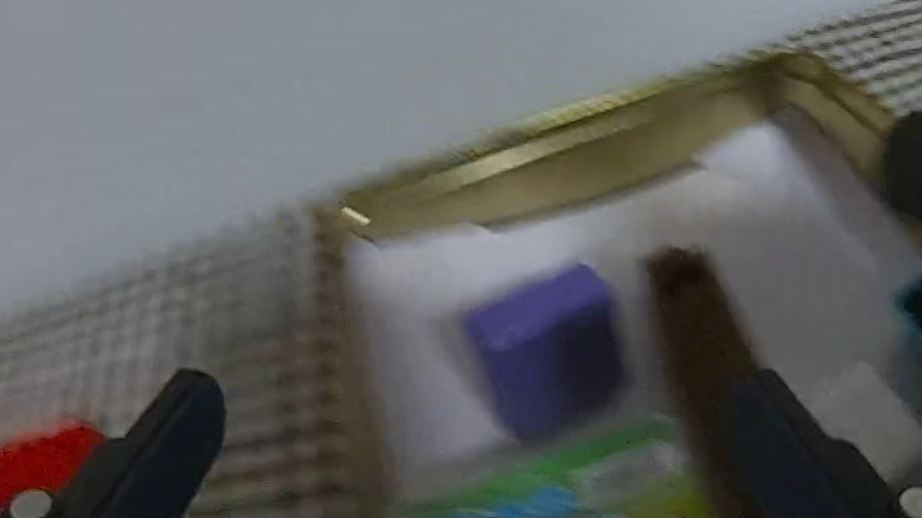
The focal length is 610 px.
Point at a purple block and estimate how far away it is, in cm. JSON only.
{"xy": [548, 352], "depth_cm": 16.7}
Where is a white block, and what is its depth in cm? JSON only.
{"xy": [872, 412], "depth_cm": 13.5}
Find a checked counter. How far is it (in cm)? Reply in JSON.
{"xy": [253, 317], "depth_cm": 24.1}
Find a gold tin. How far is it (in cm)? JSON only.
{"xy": [562, 142], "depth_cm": 22.1}
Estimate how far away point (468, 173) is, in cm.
21.3
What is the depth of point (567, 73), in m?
0.29
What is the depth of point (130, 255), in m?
0.29
